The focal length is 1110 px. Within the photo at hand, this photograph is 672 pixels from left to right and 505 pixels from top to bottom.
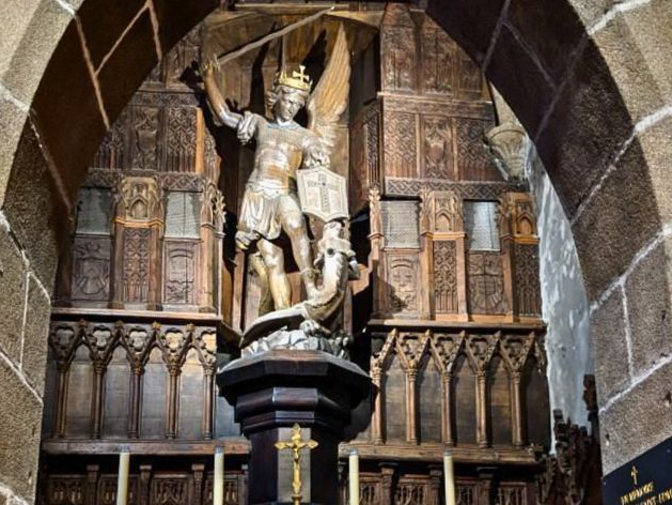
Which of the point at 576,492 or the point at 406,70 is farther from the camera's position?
the point at 406,70

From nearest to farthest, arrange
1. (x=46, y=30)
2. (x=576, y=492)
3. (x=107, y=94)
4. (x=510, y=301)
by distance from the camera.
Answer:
(x=46, y=30) < (x=107, y=94) < (x=576, y=492) < (x=510, y=301)

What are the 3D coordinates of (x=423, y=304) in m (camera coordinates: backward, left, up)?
(-7.99, -0.63, -0.37)

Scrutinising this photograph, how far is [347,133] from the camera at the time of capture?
9.08 m

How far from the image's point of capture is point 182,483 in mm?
7483

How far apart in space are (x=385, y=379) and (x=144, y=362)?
168 cm

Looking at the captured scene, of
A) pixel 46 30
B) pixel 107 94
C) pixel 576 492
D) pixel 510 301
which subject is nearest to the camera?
pixel 46 30

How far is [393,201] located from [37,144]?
5689 millimetres

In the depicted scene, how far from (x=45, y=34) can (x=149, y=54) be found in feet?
2.23

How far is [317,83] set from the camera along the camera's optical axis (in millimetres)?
8663

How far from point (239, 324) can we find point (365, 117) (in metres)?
1.94

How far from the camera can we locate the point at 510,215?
325 inches

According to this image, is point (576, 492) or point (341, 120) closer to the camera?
point (576, 492)

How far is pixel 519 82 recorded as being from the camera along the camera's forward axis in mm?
3341

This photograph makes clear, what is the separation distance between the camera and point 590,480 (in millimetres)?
6571

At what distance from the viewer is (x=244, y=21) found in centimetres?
897

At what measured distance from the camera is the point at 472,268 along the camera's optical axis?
8185 millimetres

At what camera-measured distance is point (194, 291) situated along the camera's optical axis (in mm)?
7889

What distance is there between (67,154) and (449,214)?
5.42 metres

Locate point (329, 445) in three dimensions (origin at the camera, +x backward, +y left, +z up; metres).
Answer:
(-7.14, 0.04, -1.24)

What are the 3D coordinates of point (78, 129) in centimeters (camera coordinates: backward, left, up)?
(-310, 72, 34)

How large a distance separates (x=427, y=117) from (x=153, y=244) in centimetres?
233

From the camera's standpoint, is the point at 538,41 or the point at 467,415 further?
the point at 467,415
